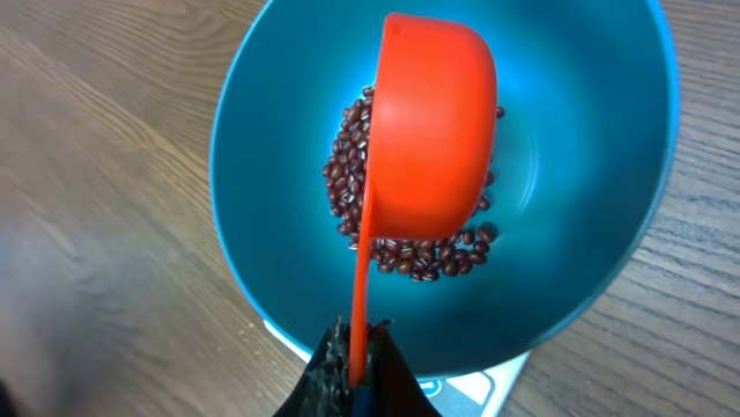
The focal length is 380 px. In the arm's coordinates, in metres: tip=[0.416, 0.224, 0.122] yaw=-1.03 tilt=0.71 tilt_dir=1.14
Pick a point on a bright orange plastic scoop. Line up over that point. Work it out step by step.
Bright orange plastic scoop: at (433, 126)
Spot straight below the gripper: (435, 314)
Offset right in the picture ~ 0.019 m
Offset up in the picture ~ 0.053 m
Picture right, in the arm's axes = (cos(yaw), sin(yaw)) = (cos(-1.03), sin(-1.03)) = (0.515, -0.857)
Picture up, in the arm's axes = (-sin(yaw), cos(yaw)) = (0.857, 0.515)
Move = offset right * picture right + offset up * picture up = 0.019 * (0.515, -0.857) + 0.053 * (0.857, 0.515) = (0.055, 0.011) m
Target = tip + move = (0.416, 0.224) + (0.055, 0.011) = (0.471, 0.235) m
Distance to move = sqrt(0.055**2 + 0.011**2) = 0.056 m
Lined up to begin with (within 0.02 m)? 0.056 >= 0.02, so no
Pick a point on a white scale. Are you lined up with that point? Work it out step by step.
White scale: at (471, 394)
Spot straight below the gripper: (435, 314)
Offset right in the picture ~ 0.003 m
Offset up in the picture ~ -0.043 m
Picture right, in the arm's axes = (cos(yaw), sin(yaw)) = (cos(-1.03), sin(-1.03)) = (0.515, -0.857)
Picture up, in the arm's axes = (-sin(yaw), cos(yaw)) = (0.857, 0.515)
Move = offset right * picture right + offset up * picture up = 0.003 * (0.515, -0.857) + (-0.043) * (0.857, 0.515) = (-0.035, -0.025) m
Target = tip + move = (0.416, 0.224) + (-0.035, -0.025) = (0.381, 0.199) m
Distance to move = sqrt((-0.035)**2 + (-0.025)**2) = 0.043 m
Lined up (within 0.02 m)? 0.043 >= 0.02, so no
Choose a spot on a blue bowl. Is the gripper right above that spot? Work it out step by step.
Blue bowl: at (582, 51)
Spot straight below the gripper: (435, 314)
Offset right in the picture ~ 0.057 m
Offset up in the picture ~ 0.095 m
Picture right, in the arm's axes = (cos(yaw), sin(yaw)) = (cos(-1.03), sin(-1.03)) = (0.515, -0.857)
Picture up, in the arm's axes = (-sin(yaw), cos(yaw)) = (0.857, 0.515)
Move = offset right * picture right + offset up * picture up = 0.057 * (0.515, -0.857) + 0.095 * (0.857, 0.515) = (0.111, 0.000) m
Target = tip + move = (0.416, 0.224) + (0.111, 0.000) = (0.527, 0.224) m
Distance to move = sqrt(0.111**2 + 0.000**2) = 0.111 m
Lined up (within 0.02 m)? 0.111 >= 0.02, so no
